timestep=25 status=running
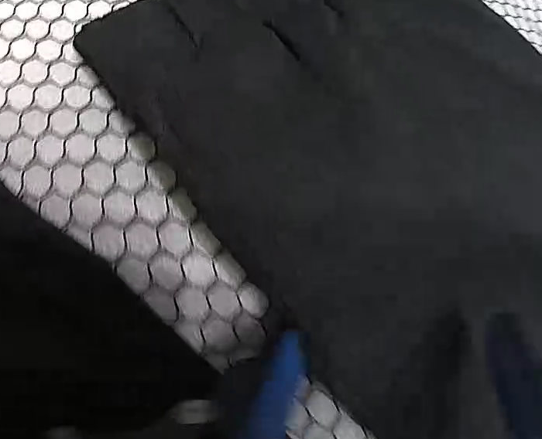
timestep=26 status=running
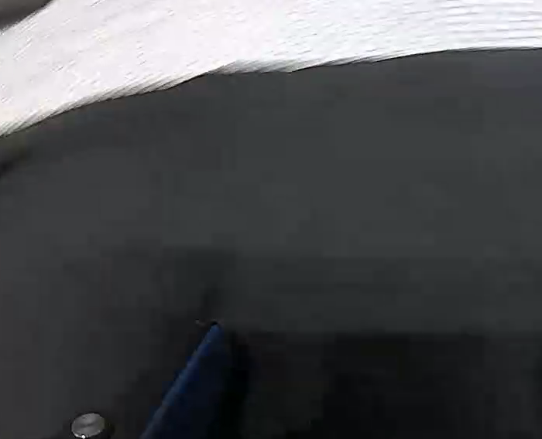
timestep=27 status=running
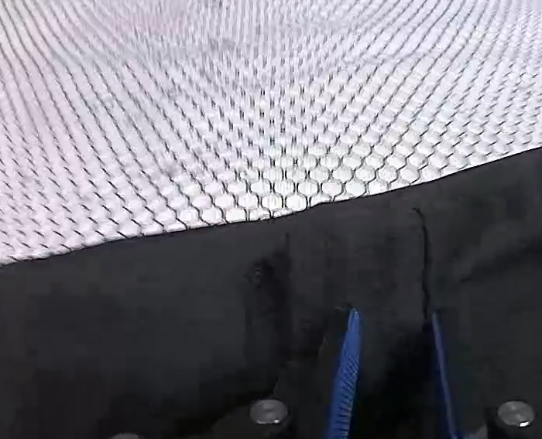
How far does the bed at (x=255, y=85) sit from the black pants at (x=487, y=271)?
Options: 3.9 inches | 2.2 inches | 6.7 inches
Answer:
6.7 inches
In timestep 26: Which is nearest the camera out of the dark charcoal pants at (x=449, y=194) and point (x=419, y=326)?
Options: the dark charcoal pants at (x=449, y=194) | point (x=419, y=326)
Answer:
point (x=419, y=326)
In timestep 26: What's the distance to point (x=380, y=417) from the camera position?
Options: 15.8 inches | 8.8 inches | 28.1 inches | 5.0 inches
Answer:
5.0 inches
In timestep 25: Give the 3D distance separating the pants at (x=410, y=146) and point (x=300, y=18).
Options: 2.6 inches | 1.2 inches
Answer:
2.6 inches
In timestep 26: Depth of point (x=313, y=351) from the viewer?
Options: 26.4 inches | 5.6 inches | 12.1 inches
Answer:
5.6 inches
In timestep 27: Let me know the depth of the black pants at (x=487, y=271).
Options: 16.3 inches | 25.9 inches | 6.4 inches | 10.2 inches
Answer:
6.4 inches
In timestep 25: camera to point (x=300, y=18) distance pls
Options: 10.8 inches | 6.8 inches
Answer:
6.8 inches
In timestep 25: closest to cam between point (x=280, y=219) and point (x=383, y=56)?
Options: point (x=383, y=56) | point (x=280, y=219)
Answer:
point (x=280, y=219)
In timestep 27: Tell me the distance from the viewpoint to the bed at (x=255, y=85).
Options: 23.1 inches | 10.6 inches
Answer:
10.6 inches
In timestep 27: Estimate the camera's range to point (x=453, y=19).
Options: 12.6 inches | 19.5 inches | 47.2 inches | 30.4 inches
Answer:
12.6 inches
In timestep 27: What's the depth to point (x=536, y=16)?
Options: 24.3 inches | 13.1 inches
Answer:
13.1 inches
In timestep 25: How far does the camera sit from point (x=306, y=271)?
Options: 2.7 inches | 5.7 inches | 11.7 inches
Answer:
5.7 inches
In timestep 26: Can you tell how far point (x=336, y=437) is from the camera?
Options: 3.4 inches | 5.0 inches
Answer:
5.0 inches
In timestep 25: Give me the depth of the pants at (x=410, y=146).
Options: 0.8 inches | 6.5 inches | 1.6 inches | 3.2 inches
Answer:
6.5 inches
